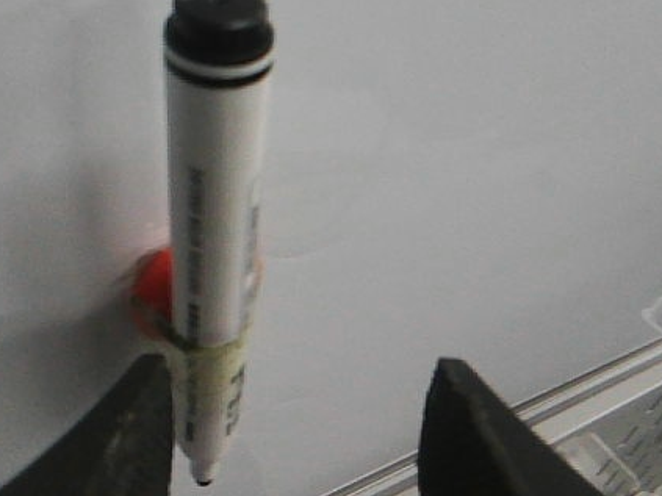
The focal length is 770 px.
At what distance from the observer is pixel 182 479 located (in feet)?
0.735

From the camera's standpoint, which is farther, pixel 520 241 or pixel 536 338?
pixel 536 338

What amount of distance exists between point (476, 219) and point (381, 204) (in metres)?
0.044

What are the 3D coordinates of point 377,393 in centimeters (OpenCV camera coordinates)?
(1.6, 4.8, 26.4)

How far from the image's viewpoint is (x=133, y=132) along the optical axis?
5.25 inches

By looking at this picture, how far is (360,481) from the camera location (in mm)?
311

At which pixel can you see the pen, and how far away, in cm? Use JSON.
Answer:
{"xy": [213, 224], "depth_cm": 13.2}

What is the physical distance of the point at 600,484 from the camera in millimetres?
624

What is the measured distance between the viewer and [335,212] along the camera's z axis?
0.588ft

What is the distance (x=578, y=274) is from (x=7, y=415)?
0.208m

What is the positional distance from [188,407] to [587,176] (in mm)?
145

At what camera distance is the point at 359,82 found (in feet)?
0.509

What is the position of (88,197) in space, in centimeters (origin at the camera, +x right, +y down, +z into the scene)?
(-4.4, -0.9, 13.7)

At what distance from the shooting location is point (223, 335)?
155mm

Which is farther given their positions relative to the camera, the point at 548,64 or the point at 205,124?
the point at 548,64

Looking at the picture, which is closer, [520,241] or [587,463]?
[520,241]

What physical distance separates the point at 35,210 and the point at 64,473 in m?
0.065

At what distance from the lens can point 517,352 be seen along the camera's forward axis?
314 mm
